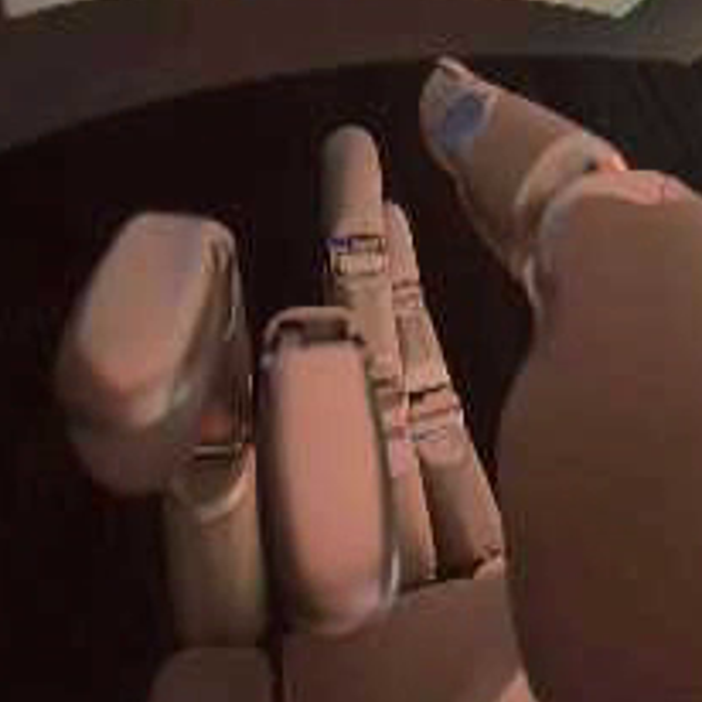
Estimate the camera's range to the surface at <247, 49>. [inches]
7.8 in
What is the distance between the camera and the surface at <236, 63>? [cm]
20.2 cm
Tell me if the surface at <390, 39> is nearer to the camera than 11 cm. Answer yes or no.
no
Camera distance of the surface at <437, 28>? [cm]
24.1 cm
